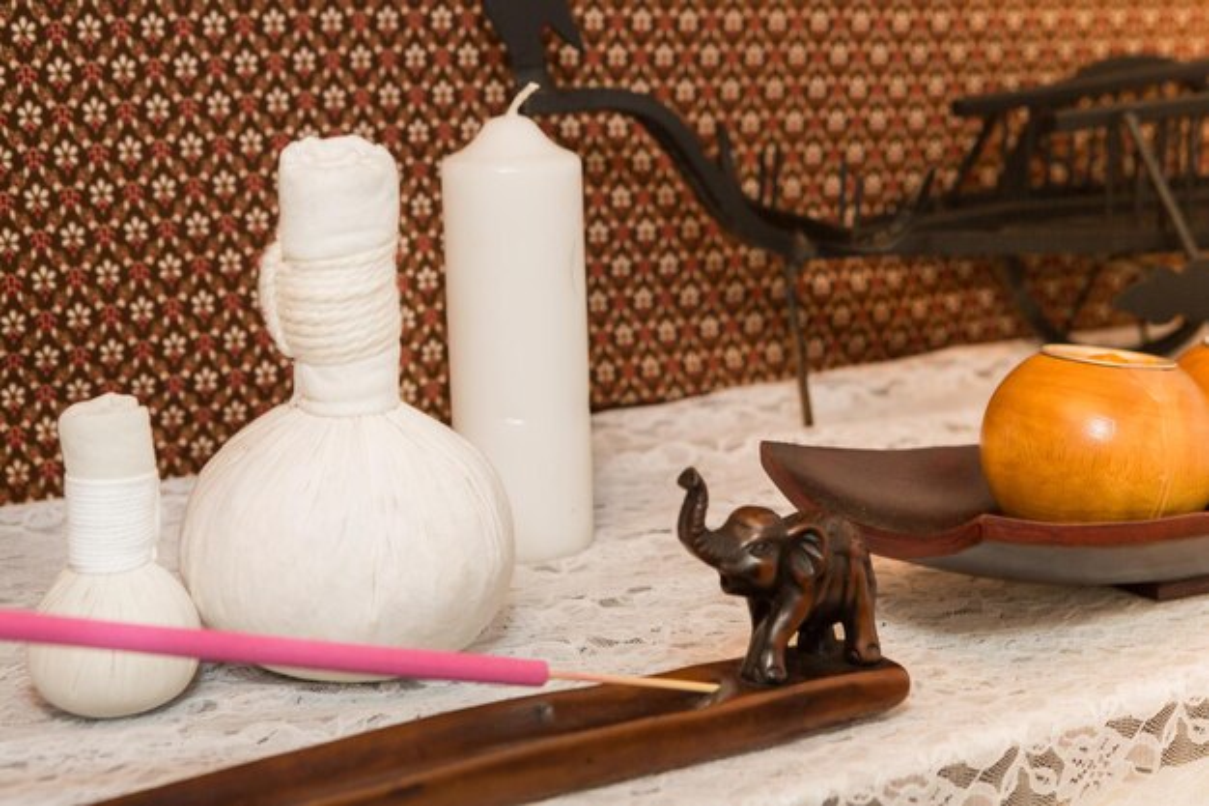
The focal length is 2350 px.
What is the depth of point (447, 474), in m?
0.733
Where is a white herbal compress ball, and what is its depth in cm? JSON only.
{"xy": [344, 447], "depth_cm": 72.5}
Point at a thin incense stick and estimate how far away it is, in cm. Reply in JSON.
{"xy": [638, 681], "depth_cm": 67.0}
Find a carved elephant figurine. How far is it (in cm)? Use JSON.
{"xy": [787, 578], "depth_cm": 68.9}
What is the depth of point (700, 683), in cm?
68.6
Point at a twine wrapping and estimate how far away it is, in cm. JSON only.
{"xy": [331, 304], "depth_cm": 71.6}
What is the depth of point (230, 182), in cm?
99.1
